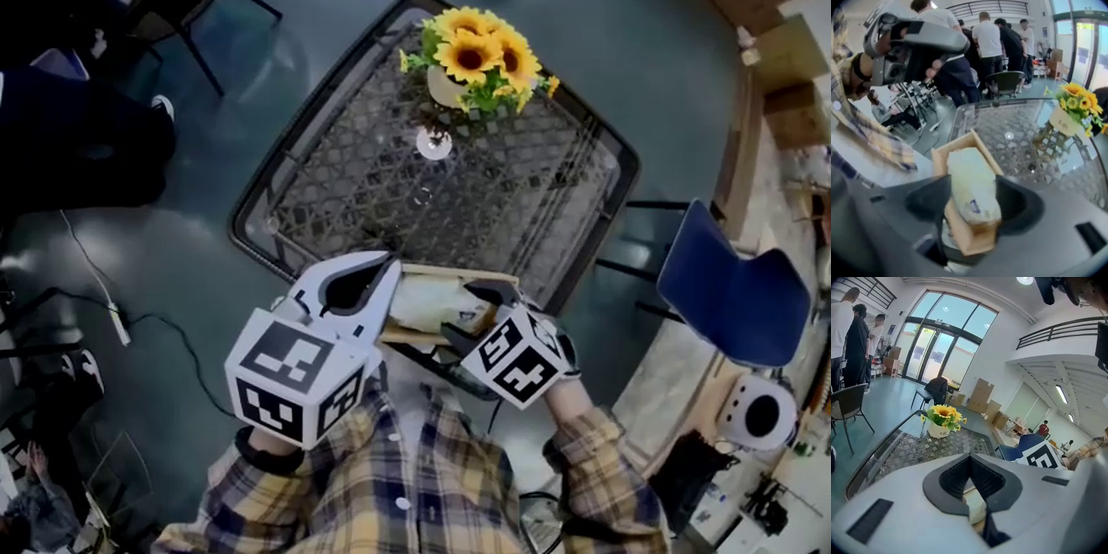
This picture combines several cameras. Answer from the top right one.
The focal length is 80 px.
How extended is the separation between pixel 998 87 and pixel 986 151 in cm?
107.3

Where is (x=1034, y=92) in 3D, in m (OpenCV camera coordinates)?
(1.572, -1.103, 1.479)

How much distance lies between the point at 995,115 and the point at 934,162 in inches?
12.32

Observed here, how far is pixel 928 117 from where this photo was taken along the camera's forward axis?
6.588ft

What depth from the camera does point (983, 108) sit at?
39.5 cm

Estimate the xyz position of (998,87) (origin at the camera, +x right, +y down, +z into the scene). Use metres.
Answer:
(0.372, -0.658, 0.899)

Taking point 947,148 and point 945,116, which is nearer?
point 947,148

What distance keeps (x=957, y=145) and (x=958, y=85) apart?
1017 mm

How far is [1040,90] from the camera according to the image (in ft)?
4.821

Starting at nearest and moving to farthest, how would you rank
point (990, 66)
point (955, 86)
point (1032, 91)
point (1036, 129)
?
point (1036, 129) → point (955, 86) → point (990, 66) → point (1032, 91)

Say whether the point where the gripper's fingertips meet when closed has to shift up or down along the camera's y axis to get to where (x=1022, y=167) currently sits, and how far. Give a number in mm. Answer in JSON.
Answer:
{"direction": "down", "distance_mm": 37}

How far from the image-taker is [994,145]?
27.2cm

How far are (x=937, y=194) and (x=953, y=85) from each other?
3.756 feet

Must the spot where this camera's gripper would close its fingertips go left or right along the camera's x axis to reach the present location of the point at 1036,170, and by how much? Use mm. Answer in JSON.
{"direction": "right", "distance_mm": 197}

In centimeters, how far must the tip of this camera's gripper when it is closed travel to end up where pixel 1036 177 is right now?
21.2

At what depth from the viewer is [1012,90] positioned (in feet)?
3.028

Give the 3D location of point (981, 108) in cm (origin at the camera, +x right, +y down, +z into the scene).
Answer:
(6.3, -15.5, 39.8)

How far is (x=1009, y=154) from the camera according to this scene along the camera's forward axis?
0.783 ft

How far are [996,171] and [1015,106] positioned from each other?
0.354 m

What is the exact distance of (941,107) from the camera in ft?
6.925

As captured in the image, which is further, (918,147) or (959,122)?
(918,147)

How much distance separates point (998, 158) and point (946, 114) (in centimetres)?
181.8

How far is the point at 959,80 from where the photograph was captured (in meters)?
0.858

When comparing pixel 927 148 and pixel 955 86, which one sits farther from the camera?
pixel 927 148

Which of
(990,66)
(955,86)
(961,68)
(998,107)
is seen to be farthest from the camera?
(990,66)

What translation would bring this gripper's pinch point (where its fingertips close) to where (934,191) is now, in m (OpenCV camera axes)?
(-0.040, 0.018, -0.021)

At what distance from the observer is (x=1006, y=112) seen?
13.47 inches
